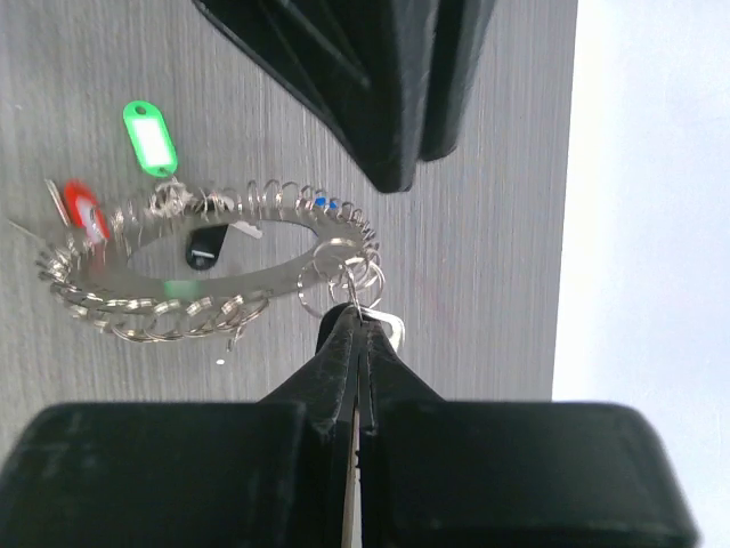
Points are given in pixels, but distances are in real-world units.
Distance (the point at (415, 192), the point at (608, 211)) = 34.4 centimetres
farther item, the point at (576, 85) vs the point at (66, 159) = the point at (576, 85)
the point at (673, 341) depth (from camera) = 57.2 centimetres
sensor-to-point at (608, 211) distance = 62.0 centimetres
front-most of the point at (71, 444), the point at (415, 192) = the point at (71, 444)
